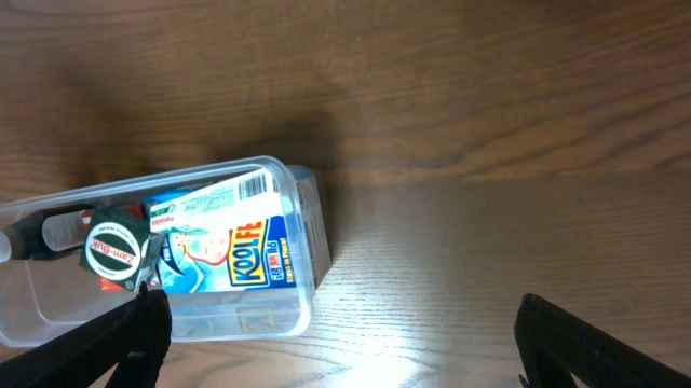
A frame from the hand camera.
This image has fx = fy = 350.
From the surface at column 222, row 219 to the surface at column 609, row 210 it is 31 centimeters.
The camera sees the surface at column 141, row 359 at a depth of 8 centimeters.
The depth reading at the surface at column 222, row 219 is 27 centimeters.
